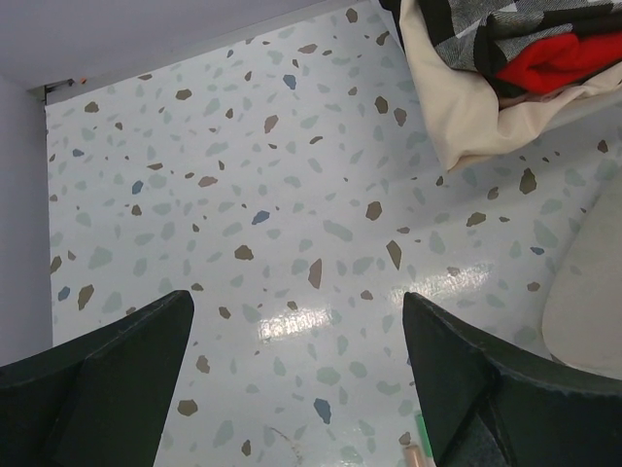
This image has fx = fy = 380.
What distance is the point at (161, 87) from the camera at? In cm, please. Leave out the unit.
43
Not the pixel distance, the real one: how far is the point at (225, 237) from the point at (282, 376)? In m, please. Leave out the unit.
0.14
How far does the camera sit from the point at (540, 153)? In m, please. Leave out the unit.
0.35
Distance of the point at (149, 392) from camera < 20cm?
yes
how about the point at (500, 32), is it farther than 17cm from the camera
yes
